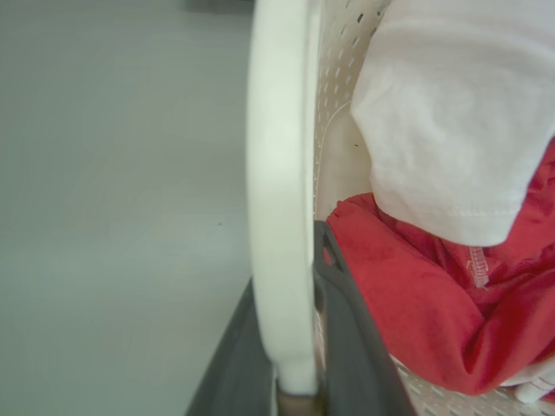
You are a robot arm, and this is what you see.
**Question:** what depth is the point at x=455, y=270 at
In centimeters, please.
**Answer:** Approximately 13.5 cm

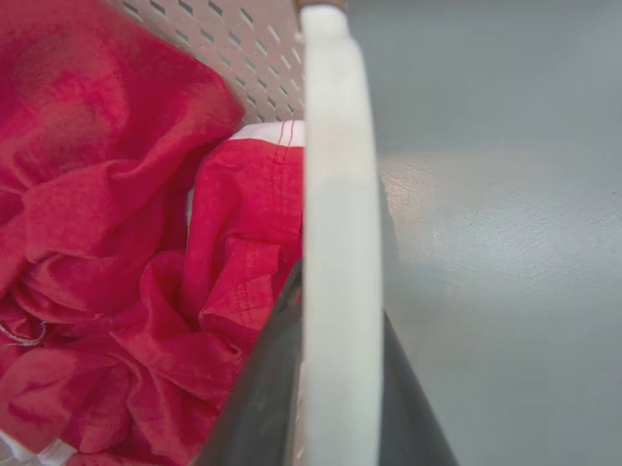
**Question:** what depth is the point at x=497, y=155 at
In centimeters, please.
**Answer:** Approximately 17.6 cm

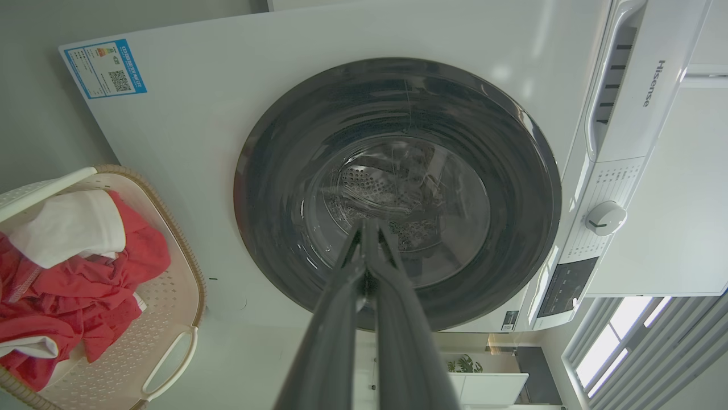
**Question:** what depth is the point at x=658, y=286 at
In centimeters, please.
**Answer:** Approximately 54.6 cm

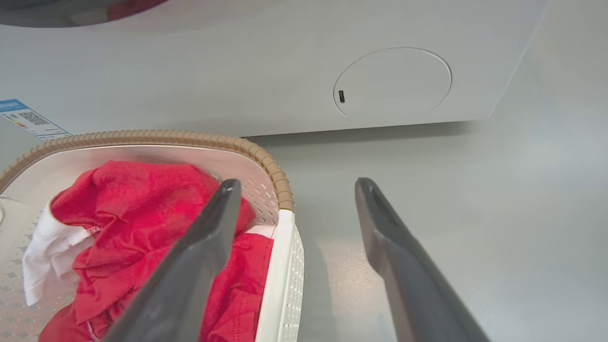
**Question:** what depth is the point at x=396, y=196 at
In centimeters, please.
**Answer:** Approximately 33.2 cm

